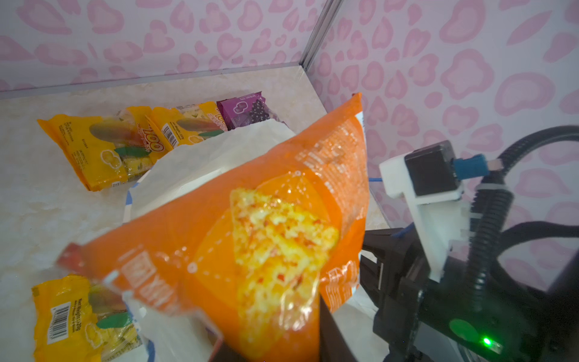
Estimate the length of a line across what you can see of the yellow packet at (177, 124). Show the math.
True span ≈ 13.9 cm
Endpoints: (154, 130), (220, 114)
Span in the image = √((220 − 154)² + (130 − 114)²) = 68 px
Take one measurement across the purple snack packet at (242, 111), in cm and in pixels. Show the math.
True span ≈ 11.2 cm
Endpoints: (223, 116), (267, 106)
Span in the image = √((267 − 223)² + (116 − 106)²) = 45 px
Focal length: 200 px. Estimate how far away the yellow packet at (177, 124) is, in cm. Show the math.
Depth = focal length × true span ÷ span in the image = 200 × 13.9 ÷ 68 = 40.9 cm
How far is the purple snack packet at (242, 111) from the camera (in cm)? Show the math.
Depth = focal length × true span ÷ span in the image = 200 × 11.2 ÷ 45 = 49.8 cm
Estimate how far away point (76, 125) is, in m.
0.346
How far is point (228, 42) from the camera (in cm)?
55.9
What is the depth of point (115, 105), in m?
0.465
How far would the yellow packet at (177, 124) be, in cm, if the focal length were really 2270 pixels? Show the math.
Depth = focal length × true span ÷ span in the image = 2270 × 13.9 ÷ 68 = 464.0 cm
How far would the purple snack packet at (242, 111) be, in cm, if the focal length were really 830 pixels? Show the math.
Depth = focal length × true span ÷ span in the image = 830 × 11.2 ÷ 45 = 206.6 cm
